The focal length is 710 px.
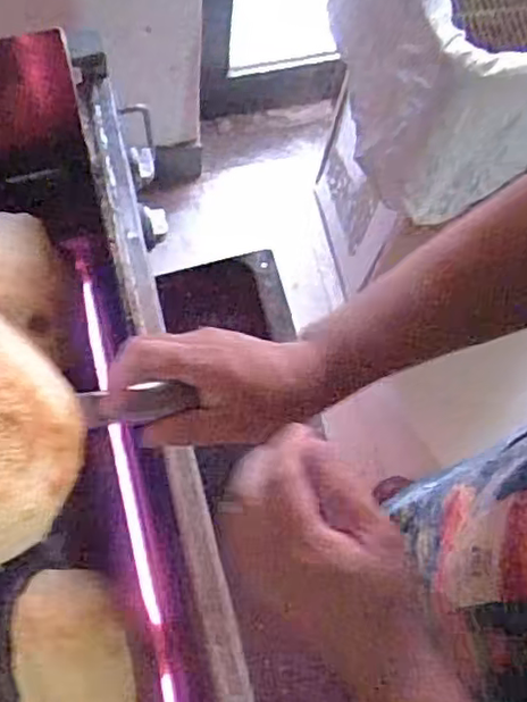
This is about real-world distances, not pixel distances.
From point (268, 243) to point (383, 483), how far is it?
0.559 m

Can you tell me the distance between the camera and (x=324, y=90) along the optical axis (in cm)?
169.7

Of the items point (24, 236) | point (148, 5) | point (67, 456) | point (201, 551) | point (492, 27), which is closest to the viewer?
point (67, 456)

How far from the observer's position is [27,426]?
0.341 meters

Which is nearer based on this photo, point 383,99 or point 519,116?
point 519,116

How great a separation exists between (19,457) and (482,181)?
0.765 meters

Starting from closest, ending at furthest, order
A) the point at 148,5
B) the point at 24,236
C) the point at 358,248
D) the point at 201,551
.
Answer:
the point at 24,236, the point at 201,551, the point at 148,5, the point at 358,248

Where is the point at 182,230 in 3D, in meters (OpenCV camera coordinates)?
(-0.179, -0.256, 1.547)

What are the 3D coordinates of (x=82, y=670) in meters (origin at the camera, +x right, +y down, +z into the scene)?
(-0.120, 0.211, 0.449)

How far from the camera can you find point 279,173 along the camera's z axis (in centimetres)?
163.8

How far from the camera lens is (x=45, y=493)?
340 millimetres

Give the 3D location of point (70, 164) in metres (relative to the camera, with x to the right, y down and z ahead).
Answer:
(-0.203, -0.193, 0.743)

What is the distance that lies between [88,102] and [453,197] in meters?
0.474

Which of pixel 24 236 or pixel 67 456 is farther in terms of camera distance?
pixel 24 236

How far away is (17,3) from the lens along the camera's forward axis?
3.596 ft

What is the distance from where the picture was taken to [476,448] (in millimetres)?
1367

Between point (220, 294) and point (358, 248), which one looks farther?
point (358, 248)

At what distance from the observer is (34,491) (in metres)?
0.334

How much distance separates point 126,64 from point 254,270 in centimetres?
64.1

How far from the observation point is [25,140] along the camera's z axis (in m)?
0.694

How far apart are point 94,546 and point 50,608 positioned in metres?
0.182

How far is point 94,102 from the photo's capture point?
805 mm

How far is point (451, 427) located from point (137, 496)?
2.803 ft
